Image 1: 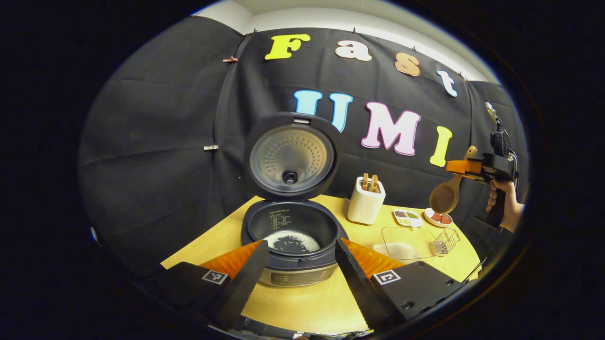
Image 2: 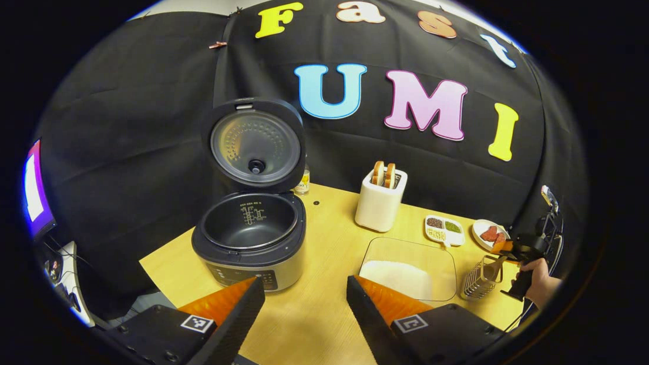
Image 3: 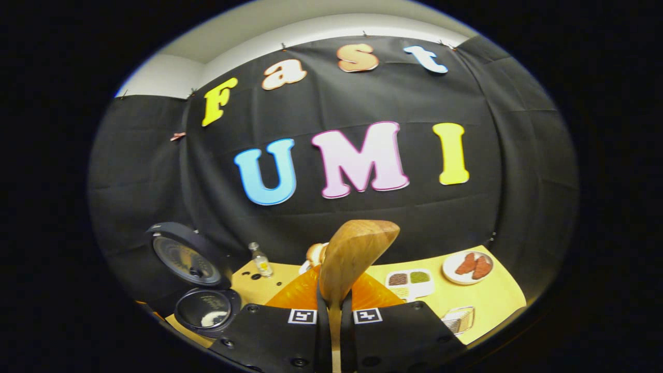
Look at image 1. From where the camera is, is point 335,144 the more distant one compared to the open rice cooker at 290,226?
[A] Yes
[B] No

[B]

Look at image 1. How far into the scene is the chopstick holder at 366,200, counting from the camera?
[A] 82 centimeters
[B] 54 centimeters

[B]

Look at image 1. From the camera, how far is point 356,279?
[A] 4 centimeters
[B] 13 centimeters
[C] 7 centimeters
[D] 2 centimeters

[C]

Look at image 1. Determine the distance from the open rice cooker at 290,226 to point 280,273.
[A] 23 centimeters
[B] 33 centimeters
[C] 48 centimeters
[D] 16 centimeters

[A]

